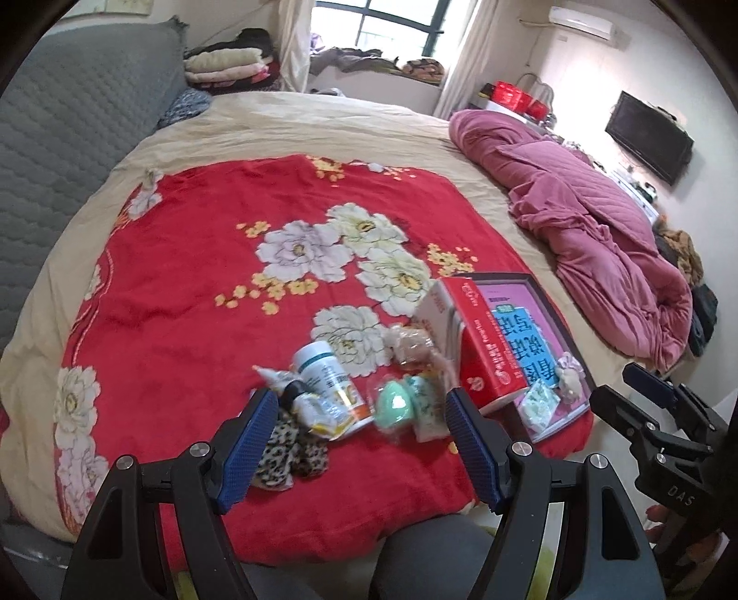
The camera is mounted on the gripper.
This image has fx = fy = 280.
[request] How far back from the lens is the pill bottle at column 330, row 382? Give it in inches. Number only.
[reply] 11.6
[request] If I'm looking through this camera, how far away is the point at column 505, row 317? Give it in inches. Number only.
[reply] 18.6
[request] From the camera's viewpoint, is the leopard scrunchie at column 288, row 455 closer in than the point at column 193, row 401? (yes/no)
[reply] Yes.
[request] Quick one: depth of the point at column 465, row 153? Give it in inches. Number only.
[reply] 40.9
[request] Tell me if the point at column 283, row 511 is farther away than the point at column 356, row 327. (yes/no)
[reply] No.
